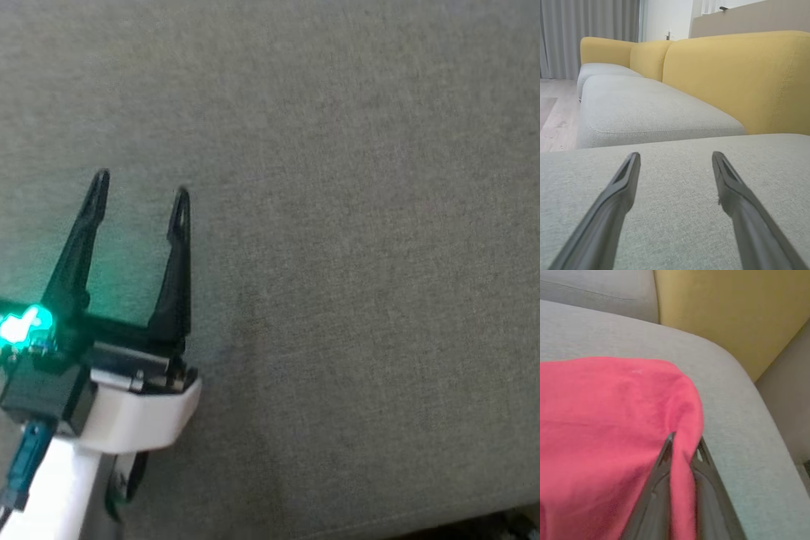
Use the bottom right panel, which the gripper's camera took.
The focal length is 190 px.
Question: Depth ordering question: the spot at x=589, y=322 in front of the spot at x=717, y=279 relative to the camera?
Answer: yes

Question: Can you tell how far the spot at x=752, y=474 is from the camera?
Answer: around 7.4 inches

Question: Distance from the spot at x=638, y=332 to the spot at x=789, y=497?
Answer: around 11.3 inches

